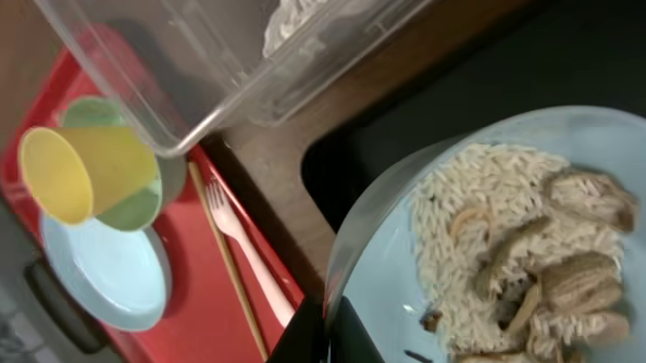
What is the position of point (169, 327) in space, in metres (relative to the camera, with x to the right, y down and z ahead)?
(-0.182, 0.174, 0.416)

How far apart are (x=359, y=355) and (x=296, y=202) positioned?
23.9 centimetres

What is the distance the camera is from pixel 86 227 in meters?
0.41

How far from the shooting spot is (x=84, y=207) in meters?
0.29

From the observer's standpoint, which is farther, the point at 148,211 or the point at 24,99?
the point at 24,99

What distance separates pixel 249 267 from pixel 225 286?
0.140 ft

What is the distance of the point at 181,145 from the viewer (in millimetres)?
191

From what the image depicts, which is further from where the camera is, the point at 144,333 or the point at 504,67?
the point at 144,333

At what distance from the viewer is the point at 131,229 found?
30.8 centimetres

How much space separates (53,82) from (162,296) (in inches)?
9.51

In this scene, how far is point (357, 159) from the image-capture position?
0.27m

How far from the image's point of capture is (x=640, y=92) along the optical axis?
19.1cm

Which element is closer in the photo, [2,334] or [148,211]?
[148,211]

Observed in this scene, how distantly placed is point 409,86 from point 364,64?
0.03 metres

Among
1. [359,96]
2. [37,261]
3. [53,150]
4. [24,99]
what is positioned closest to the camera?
[359,96]

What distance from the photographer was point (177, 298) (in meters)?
0.39

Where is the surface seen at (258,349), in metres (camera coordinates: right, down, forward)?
(-0.068, 0.177, 0.369)

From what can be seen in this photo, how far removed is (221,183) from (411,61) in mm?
180

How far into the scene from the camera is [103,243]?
1.342 ft

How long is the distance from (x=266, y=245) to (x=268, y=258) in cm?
2.6

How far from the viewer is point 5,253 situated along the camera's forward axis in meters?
0.45

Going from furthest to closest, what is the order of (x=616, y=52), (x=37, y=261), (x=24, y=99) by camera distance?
(x=37, y=261)
(x=24, y=99)
(x=616, y=52)

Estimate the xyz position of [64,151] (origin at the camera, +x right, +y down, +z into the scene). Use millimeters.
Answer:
(-212, -25, 289)
